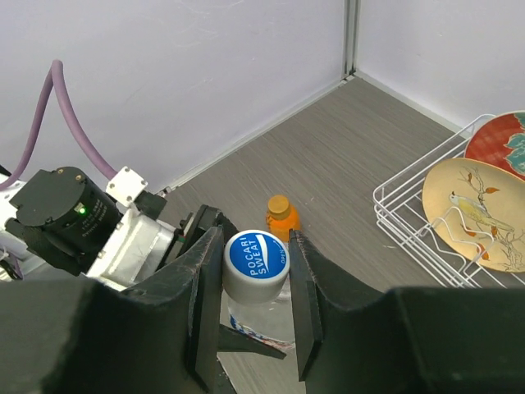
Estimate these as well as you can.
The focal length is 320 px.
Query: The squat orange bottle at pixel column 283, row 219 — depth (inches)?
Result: 22.7 in.
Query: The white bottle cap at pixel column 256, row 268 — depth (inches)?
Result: 5.0 in.
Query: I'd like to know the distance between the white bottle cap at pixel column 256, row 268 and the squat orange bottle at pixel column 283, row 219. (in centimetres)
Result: 45.2 cm.
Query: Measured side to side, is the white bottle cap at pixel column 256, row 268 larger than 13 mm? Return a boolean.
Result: True
